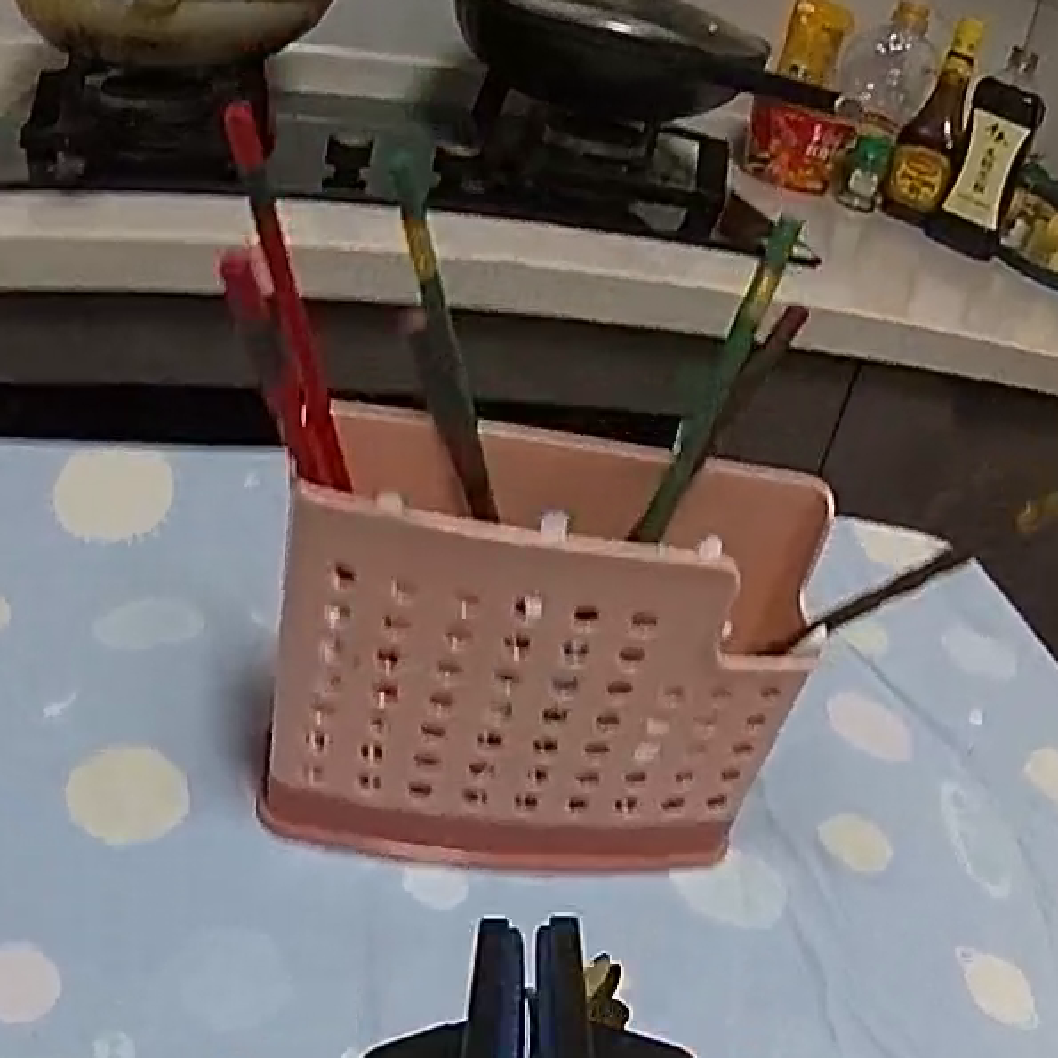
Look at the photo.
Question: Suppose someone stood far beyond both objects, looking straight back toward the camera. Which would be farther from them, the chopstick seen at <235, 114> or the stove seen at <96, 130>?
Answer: The chopstick

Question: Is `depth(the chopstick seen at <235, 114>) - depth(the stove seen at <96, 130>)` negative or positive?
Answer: Negative

